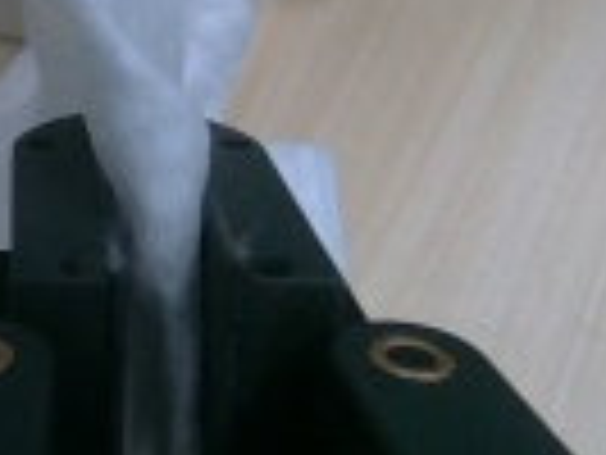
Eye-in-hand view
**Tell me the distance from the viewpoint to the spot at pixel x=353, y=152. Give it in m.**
about 0.369m

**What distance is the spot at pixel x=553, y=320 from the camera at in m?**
about 0.362m

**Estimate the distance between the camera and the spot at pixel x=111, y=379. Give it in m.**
about 0.081m

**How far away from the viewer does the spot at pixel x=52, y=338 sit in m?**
about 0.078m

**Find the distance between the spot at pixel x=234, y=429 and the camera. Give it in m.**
about 0.083m

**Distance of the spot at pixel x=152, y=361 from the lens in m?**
about 0.092m

